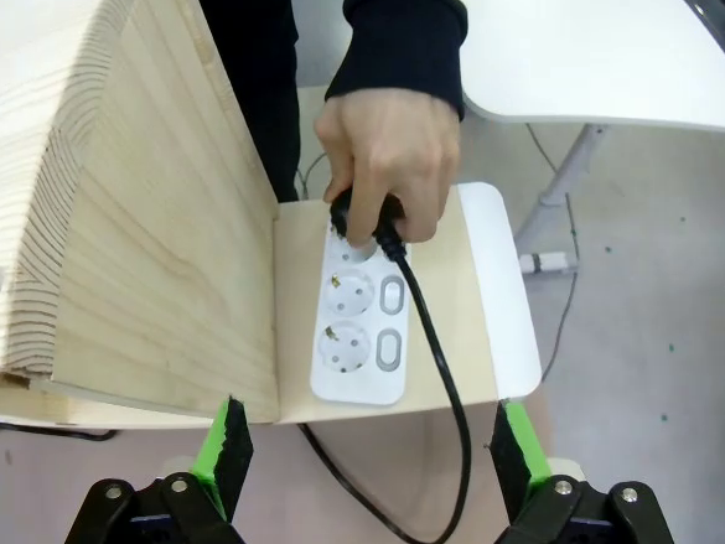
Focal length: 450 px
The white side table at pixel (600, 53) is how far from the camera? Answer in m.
Approximately 0.576 meters
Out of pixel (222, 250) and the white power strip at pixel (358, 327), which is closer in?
Pixel (222, 250)
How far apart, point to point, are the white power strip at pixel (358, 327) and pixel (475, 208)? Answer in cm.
Approximately 16.4 centimeters
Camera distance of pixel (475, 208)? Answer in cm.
Approximately 40.4 centimeters
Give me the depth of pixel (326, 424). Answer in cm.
Approximately 38.9 centimeters
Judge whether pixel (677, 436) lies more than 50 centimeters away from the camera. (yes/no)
Yes
